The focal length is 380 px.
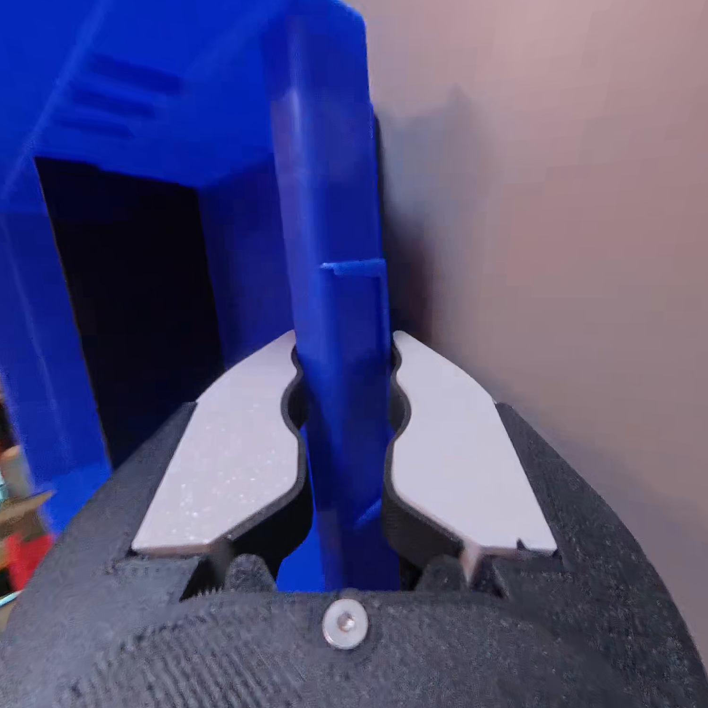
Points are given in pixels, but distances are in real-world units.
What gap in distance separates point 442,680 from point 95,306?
211 mm

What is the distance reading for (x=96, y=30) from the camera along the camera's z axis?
0.10 metres

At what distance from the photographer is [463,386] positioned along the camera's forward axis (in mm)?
100

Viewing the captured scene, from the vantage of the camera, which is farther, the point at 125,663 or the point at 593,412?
the point at 593,412

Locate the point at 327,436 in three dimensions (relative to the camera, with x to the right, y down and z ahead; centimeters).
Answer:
(-0.8, 2.4, 11.0)

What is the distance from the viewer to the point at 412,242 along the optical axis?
0.452 ft

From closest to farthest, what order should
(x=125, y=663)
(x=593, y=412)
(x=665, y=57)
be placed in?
(x=125, y=663)
(x=665, y=57)
(x=593, y=412)

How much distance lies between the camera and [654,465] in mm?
102

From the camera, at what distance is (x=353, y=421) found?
0.11 m

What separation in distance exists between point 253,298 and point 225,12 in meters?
0.12

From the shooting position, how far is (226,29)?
97 millimetres

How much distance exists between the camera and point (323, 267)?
0.327 feet

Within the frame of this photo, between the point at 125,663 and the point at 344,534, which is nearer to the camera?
the point at 125,663

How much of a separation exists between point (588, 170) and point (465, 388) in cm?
6.3

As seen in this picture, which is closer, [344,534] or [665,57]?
[665,57]

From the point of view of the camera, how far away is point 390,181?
138mm

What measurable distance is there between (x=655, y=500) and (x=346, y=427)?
0.09m

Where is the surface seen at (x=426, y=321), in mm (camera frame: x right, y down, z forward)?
(26, -12, 141)

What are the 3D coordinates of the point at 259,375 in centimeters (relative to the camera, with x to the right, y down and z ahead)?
(-2.6, 0.6, 10.3)

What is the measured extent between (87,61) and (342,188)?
8.2cm

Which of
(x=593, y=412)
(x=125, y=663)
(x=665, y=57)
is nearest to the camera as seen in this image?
(x=125, y=663)

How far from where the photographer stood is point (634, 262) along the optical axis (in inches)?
3.80

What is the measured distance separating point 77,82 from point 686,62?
0.16 metres
